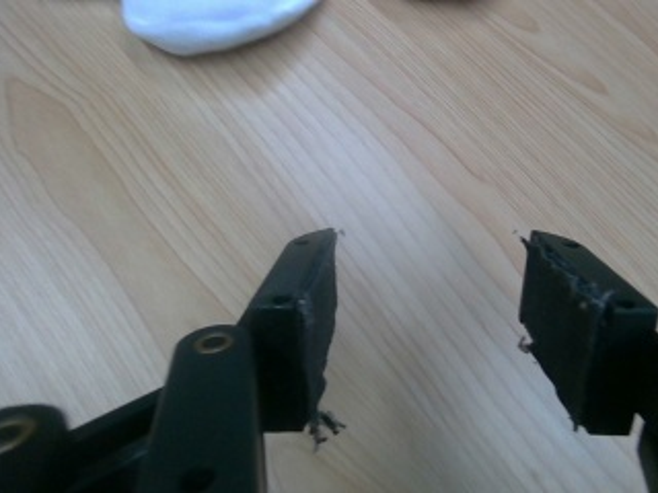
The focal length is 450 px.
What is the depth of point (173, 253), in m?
0.160
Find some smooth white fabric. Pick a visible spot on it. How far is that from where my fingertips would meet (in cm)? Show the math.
Where the fingertips would meet: pixel (421, 272), depth ~ 11.2 cm
Smooth white fabric: pixel (188, 25), depth ~ 19.2 cm
Forward = object depth - fingertip depth = 19.2 - 11.2 = 8.0 cm
Right of the fingertips ~ -9.4 cm
Down from the fingertips ~ -10.2 cm
Distance = sqrt(forward**2 + right**2 + down**2) = sqrt(8.0**2 + (-9.4)**2 + (-10.2)**2) = 16.0 cm
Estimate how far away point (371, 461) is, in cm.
14.6
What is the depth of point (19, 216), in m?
0.154
